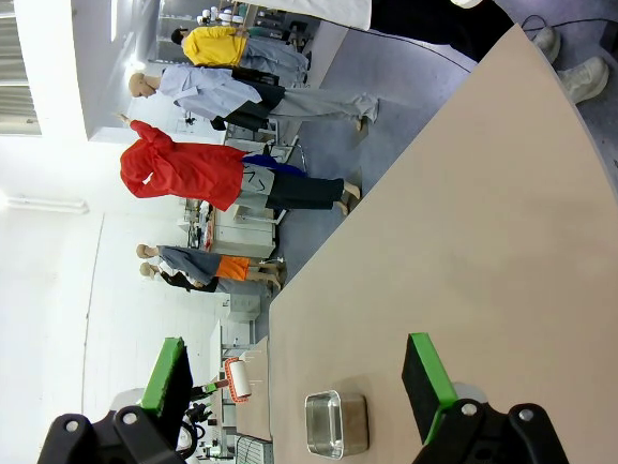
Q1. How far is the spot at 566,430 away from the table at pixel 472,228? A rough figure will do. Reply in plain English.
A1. 0.3m

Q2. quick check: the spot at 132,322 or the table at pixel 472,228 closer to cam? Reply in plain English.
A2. the table at pixel 472,228

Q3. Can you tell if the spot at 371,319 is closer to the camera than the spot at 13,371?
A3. Yes

